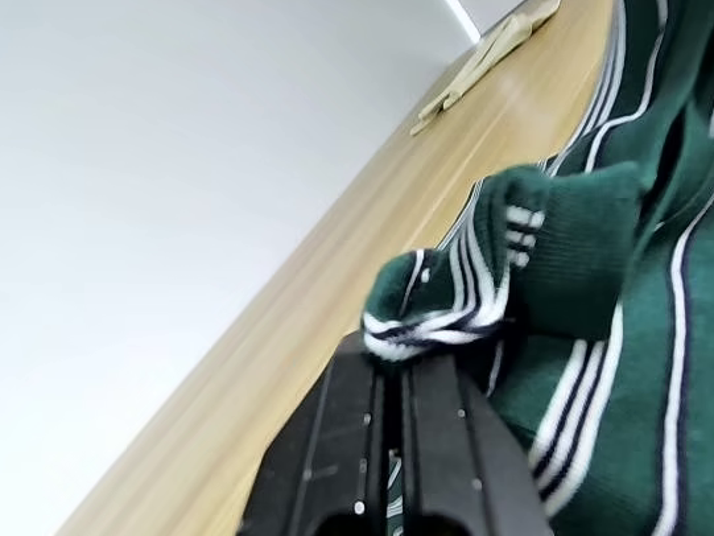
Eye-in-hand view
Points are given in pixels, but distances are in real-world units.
**What is the direct line distance between the point at column 705, row 458 and the point at column 227, row 28? Answer in a sentence.**
The distance separating the point at column 705, row 458 and the point at column 227, row 28 is roughly 79.6 cm.

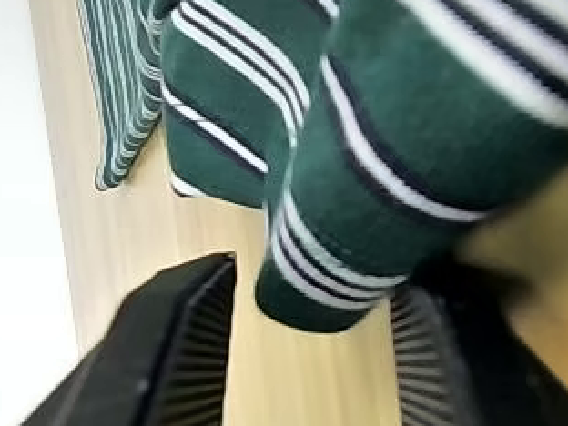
**What is the direct line distance between the point at column 91, row 10 and the point at column 408, row 392? Answer in a sentence.**
The distance separating the point at column 91, row 10 and the point at column 408, row 392 is roughly 32.4 cm.

